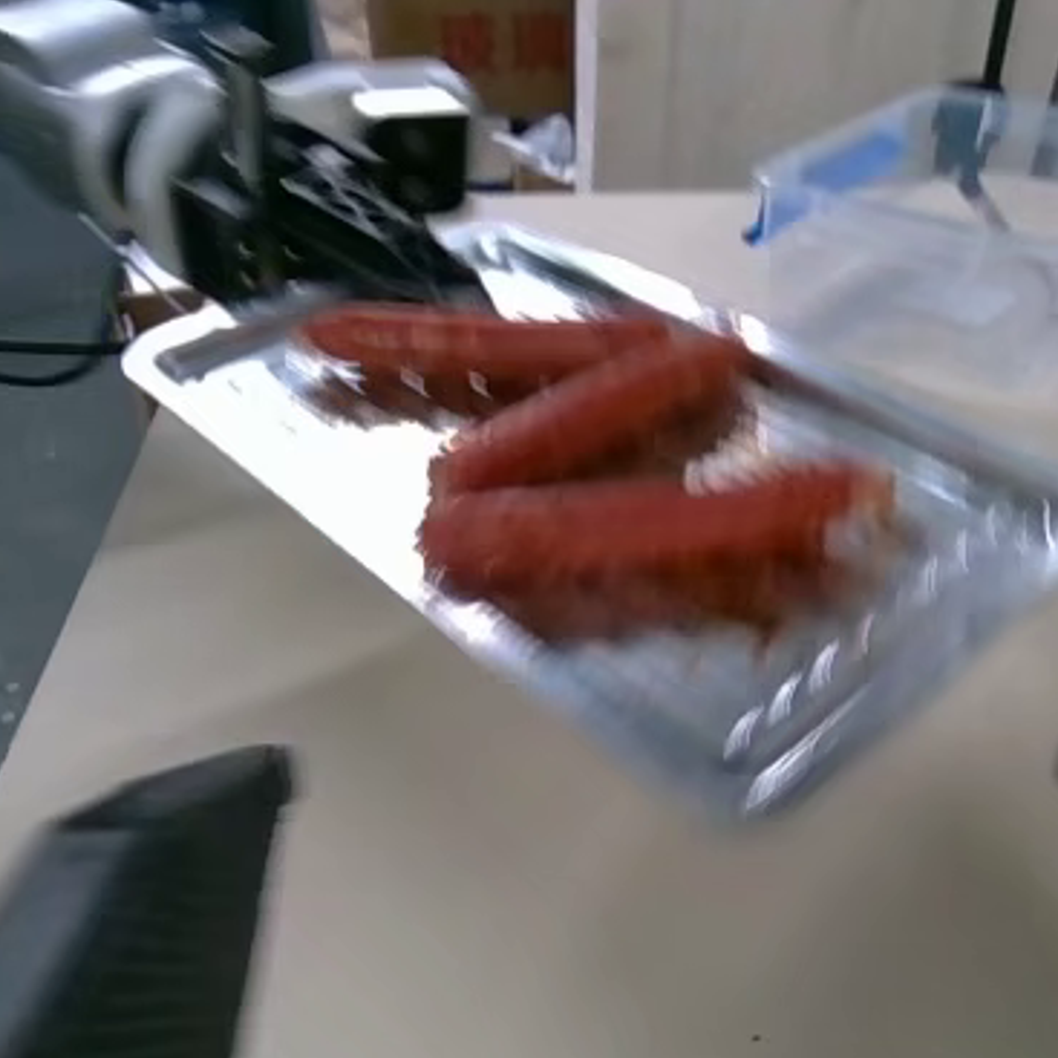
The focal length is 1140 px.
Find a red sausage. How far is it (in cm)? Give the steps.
Location: (554, 436)
Opposite edges: (569, 378), (607, 456)
Size in pixels = sqrt((607 - 569)**2 + (456 - 378)**2) = 87 px
Real size ~ 2.3 cm
Depth = focal length * real size / size in pixels = 1140 * 2.3 / 87 = 30.1 cm
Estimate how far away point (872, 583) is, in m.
0.253
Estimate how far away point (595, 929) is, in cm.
26.2
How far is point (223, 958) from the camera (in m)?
0.083
